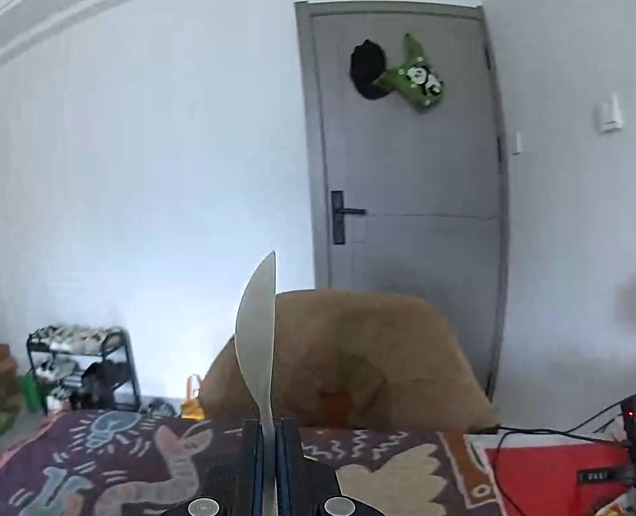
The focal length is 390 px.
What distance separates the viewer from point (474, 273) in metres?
1.662

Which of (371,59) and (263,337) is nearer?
(263,337)

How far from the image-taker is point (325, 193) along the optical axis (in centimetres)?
167.5

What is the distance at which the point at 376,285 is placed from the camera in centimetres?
171.0

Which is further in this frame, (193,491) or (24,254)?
(24,254)

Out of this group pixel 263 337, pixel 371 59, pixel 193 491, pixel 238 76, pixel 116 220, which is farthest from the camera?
pixel 116 220

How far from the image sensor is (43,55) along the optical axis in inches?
66.73

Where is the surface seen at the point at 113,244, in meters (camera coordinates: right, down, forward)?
(-1.037, -0.102, 1.810)

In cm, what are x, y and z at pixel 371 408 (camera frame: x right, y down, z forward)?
(10.1, 26.6, 65.9)

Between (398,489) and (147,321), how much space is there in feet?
5.762

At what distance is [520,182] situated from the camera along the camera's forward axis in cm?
143.3

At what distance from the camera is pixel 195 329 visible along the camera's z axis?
183.2 cm

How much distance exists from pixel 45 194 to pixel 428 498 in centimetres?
230.1

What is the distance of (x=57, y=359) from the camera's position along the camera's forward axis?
183.2 centimetres

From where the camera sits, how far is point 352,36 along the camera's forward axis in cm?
156.0

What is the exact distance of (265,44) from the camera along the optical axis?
5.274ft

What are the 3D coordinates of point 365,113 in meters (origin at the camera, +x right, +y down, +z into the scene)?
(0.215, -0.633, 1.609)

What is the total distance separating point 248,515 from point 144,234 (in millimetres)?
1918

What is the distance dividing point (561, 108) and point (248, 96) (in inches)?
50.00

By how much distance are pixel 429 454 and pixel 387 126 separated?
4.676ft

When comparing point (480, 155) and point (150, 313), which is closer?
point (480, 155)

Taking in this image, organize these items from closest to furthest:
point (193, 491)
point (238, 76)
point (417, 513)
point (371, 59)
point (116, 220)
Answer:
point (417, 513) → point (193, 491) → point (371, 59) → point (238, 76) → point (116, 220)

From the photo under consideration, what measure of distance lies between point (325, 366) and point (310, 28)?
1.533m
